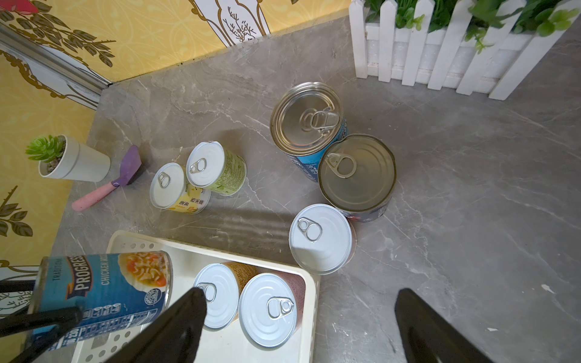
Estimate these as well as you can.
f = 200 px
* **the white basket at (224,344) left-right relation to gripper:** left
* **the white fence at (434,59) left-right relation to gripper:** right
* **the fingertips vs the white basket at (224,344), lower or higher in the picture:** higher
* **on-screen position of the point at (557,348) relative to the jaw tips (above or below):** below
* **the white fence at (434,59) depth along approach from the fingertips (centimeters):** 24.2
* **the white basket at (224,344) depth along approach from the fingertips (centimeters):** 11.0
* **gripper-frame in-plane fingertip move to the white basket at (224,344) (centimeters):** left 11.0 / down 25.2
